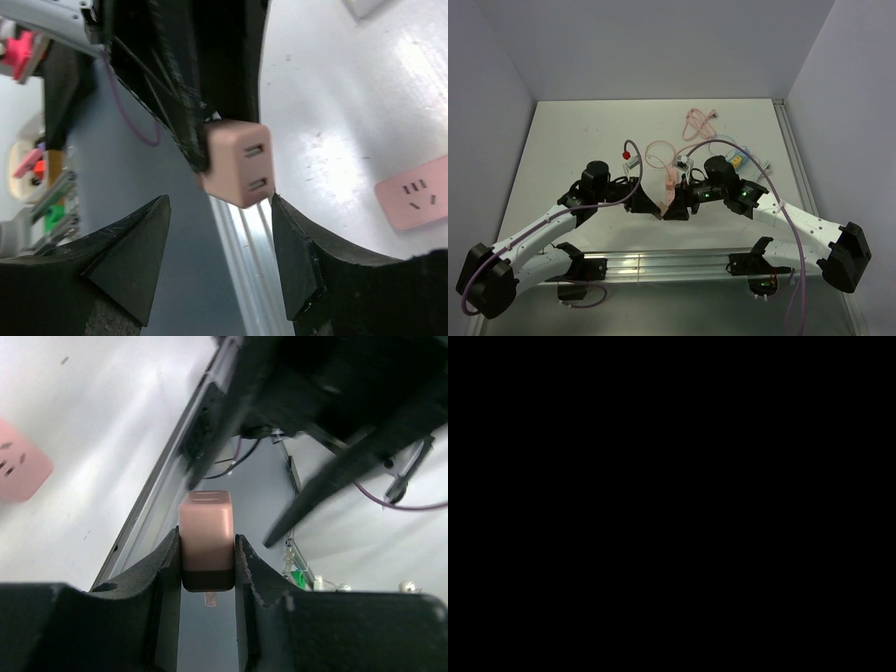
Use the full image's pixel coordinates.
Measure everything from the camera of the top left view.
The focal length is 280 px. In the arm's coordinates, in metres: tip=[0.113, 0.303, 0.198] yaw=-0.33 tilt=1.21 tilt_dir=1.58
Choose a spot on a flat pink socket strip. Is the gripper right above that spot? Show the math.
Flat pink socket strip: pixel (413, 203)
Where the gripper would land: (219, 200)
Gap right in the picture ≈ 0.067 m
Gap up in the picture ≈ 0.005 m
Picture right, in the arm's axes = (cos(yaw), sin(yaw)) = (cos(-0.33), sin(-0.33)) = (0.946, -0.324)
Picture up, in the arm's axes = (-sin(yaw), cos(yaw)) = (0.324, 0.946)
Move = gap right * picture right + gap up * picture up = 0.067 * (0.946, -0.324) + 0.005 * (0.324, 0.946) = (0.065, -0.017) m
Target = tip + move = (0.113, 0.303) + (0.065, -0.017) = (0.178, 0.286) m
Distance to move = sqrt(0.065^2 + (-0.017)^2) = 0.067 m
Lined up (within 0.02 m)? 0.067 >= 0.02, so no
